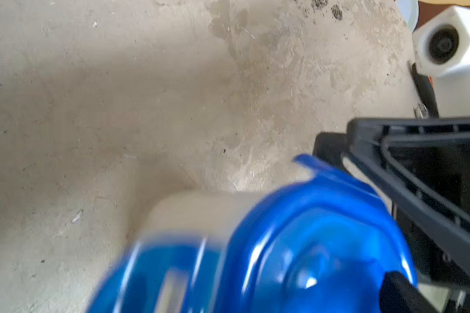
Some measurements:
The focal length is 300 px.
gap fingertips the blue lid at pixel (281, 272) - 2.1cm.
